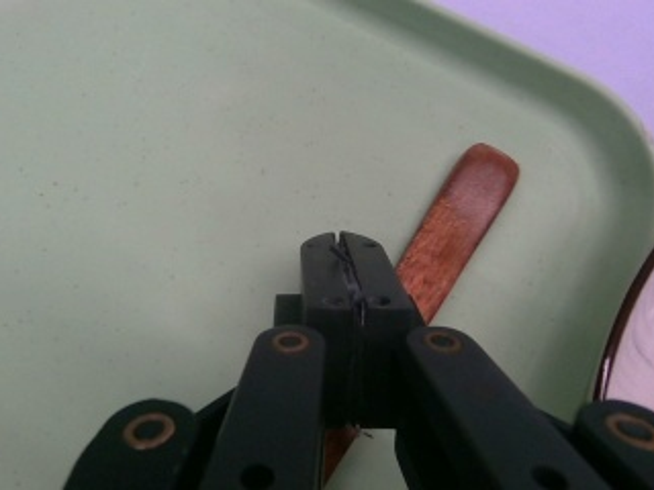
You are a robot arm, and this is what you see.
What is the true 3D distance from the spoon handle at x=464, y=211 to the surface at x=174, y=58 in centimeters? Roughly is fine. Just the number. -> 10
Can you tell me which is farther away, the surface at x=579, y=145 or the surface at x=54, y=405? -> surface at x=579, y=145
What's the depth to the spoon handle at x=464, y=211 in centimeters? Roughly is fine. Just the number. -> 12
The surface at x=246, y=184 is how far from the camera in centimeters? Roughly is fine. Just the number. -> 13
What's the depth of the surface at x=174, y=58 in this frame in centimeters? Roughly is fine. Just the number. -> 14
Can you measure the surface at x=372, y=237 to the surface at x=262, y=119 in centimeters? Roughly is fine. Just the number. -> 5
Could you estimate how far the surface at x=372, y=237 is from the camera in centimeters? Roughly is fine. Just the number. -> 12
